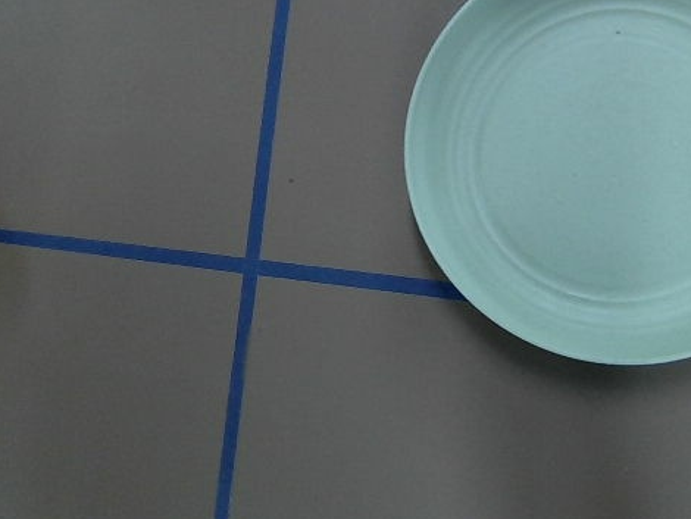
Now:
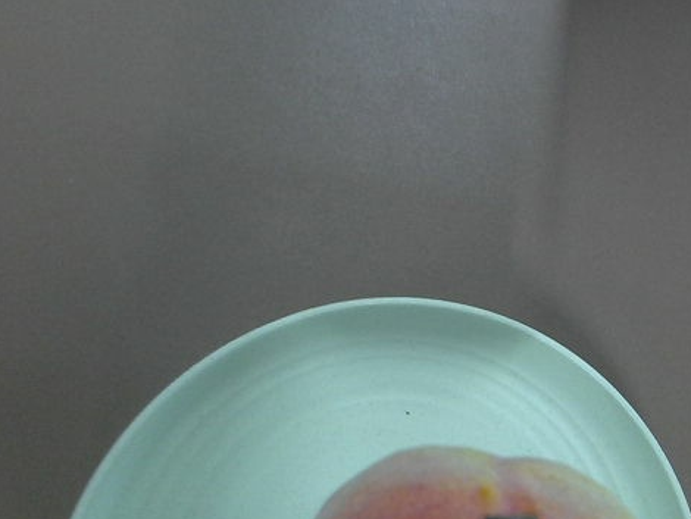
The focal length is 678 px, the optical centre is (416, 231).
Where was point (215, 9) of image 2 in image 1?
out of view
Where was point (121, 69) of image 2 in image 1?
out of view
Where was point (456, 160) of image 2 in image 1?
out of view
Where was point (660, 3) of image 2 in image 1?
out of view
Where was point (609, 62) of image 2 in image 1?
out of view
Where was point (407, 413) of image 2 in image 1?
[610, 28]
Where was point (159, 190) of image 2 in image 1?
out of view
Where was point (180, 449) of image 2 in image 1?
[459, 49]
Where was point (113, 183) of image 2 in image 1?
out of view
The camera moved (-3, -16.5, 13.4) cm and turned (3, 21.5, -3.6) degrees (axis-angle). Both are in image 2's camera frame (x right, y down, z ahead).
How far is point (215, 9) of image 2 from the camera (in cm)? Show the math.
Match in image 1: out of view, so can't triangulate
Depth by eye ~ 28.8 cm
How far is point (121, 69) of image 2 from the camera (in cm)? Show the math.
Match in image 1: out of view, so can't triangulate
Depth by eye ~ 28.0 cm
